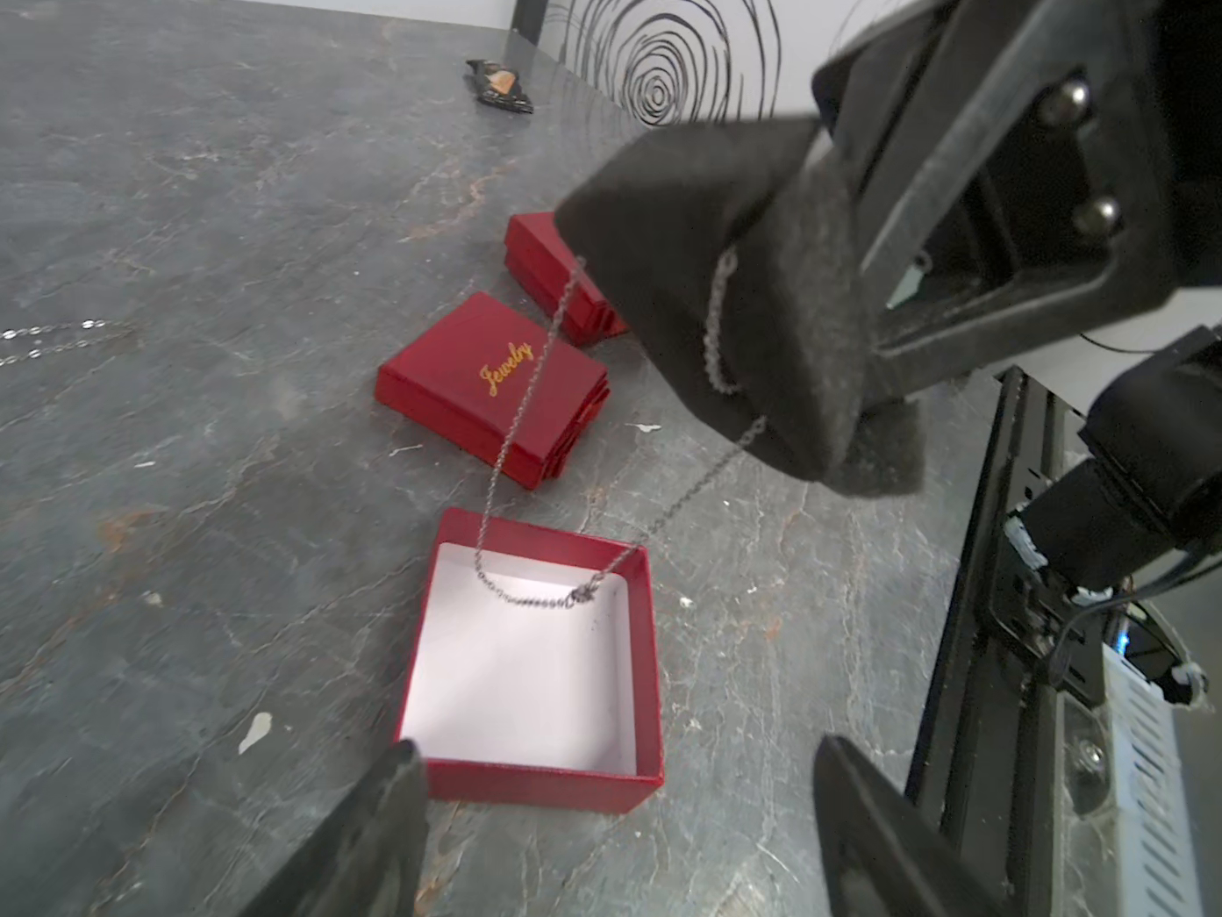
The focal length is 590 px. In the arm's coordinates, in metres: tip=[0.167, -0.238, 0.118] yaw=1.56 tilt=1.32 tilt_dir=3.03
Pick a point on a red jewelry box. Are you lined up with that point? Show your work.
Red jewelry box: at (528, 717)
Spot straight below the gripper: (465, 911)
Gap right in the picture ≈ 0.012 m
Gap up in the picture ≈ 0.052 m
Picture right, in the arm's axes = (cos(yaw), sin(yaw)) = (cos(1.56), sin(1.56)) = (0.011, 1.000)
Picture up, in the arm's axes = (-sin(yaw), cos(yaw)) = (-1.000, 0.011)
Move = gap right × picture right + gap up × picture up = 0.012 × (0.011, 1.000) + 0.052 × (-1.000, 0.011) = (-0.052, 0.013) m
Target = tip + move = (0.167, -0.238) + (-0.052, 0.013) = (0.115, -0.225) m
Length of the move = √((-0.052)² + 0.013²) = 0.054 m
Lined up (within 0.02 m)? 0.054 ≥ 0.02, so no
